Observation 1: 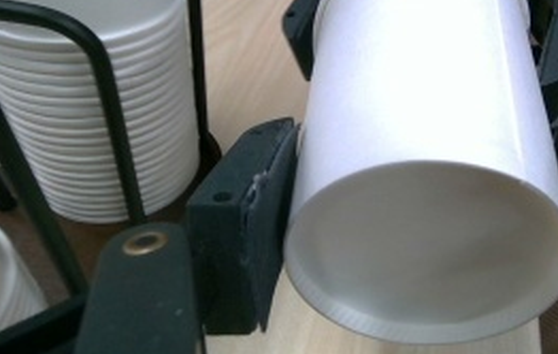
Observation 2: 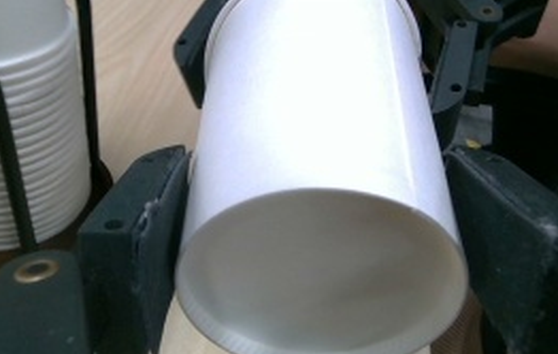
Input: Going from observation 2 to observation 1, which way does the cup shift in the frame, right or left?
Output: Right.
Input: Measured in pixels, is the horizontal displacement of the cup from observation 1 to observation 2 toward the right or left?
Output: Left.
